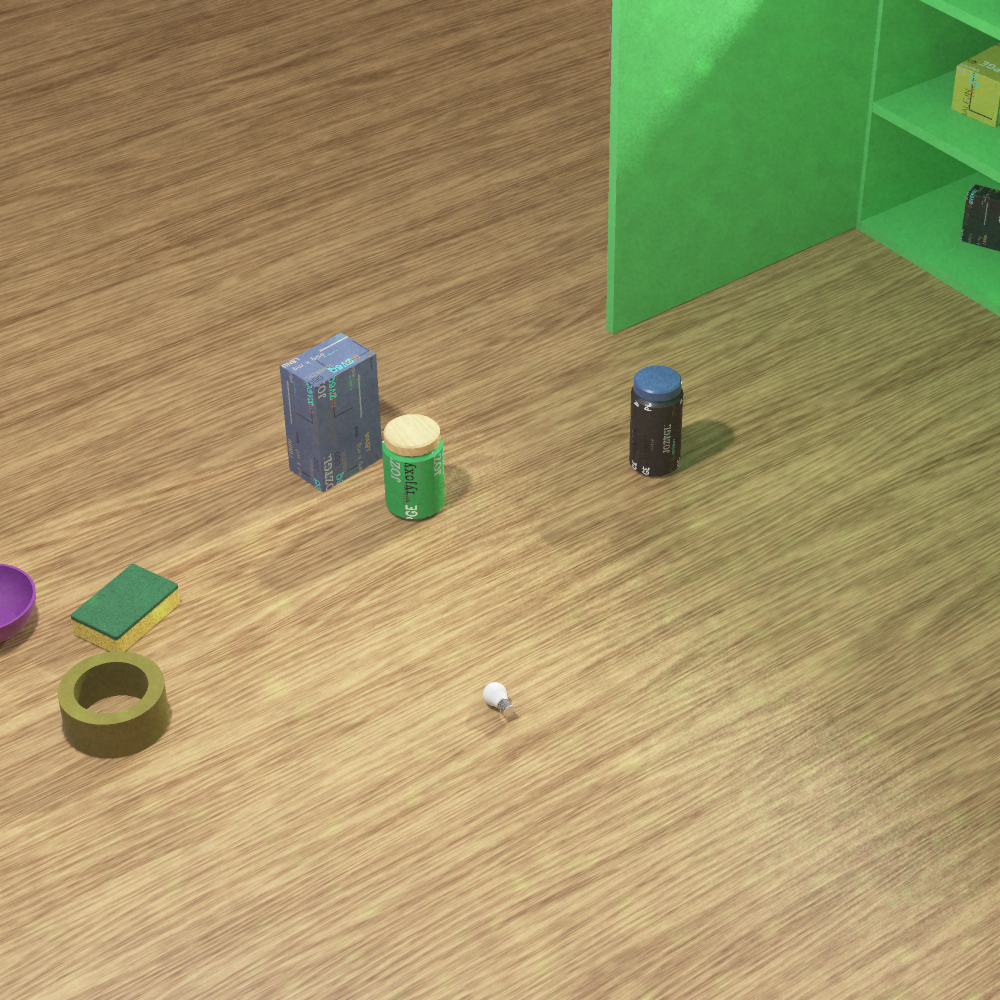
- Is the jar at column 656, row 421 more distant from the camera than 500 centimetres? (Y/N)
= N
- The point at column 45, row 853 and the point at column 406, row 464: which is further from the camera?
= point at column 406, row 464
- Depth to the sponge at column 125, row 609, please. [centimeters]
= 232
